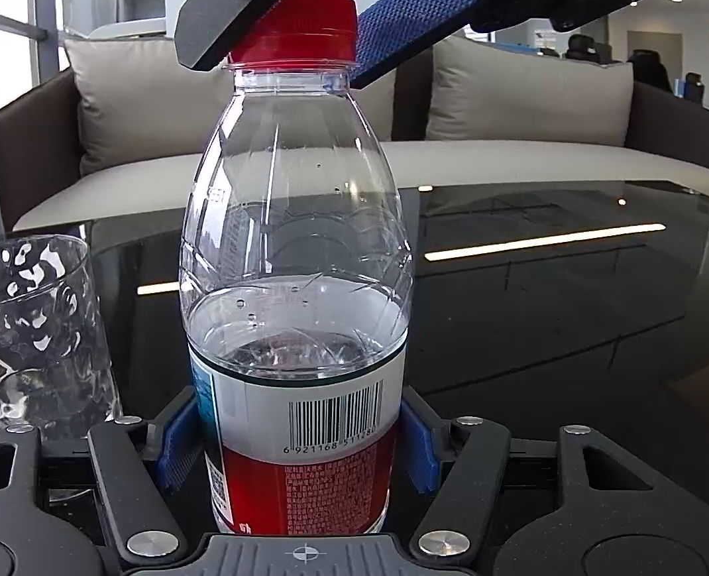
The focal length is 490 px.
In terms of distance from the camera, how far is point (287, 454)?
11.3cm

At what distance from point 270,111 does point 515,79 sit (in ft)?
4.504

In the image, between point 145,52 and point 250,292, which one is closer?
point 250,292

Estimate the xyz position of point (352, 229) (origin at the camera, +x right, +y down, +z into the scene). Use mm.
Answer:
(0, -13, 109)

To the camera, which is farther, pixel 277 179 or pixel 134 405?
pixel 134 405

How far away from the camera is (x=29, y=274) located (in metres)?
0.186

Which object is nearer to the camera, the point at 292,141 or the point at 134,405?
the point at 292,141

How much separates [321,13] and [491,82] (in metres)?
1.295

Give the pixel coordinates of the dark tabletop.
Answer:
(556, 322)

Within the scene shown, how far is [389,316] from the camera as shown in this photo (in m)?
0.115

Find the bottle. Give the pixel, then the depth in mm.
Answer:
(296,322), 107 mm

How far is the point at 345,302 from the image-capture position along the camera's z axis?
0.110 metres

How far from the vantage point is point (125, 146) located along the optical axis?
1056mm

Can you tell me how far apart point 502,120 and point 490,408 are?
3.949 ft

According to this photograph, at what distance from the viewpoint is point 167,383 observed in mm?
255

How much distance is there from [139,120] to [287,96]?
3.647 ft

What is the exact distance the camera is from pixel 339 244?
0.108 meters

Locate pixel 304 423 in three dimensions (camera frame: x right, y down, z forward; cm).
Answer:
(-1.1, 3.1, 11.0)

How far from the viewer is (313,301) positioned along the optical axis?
10.8 centimetres
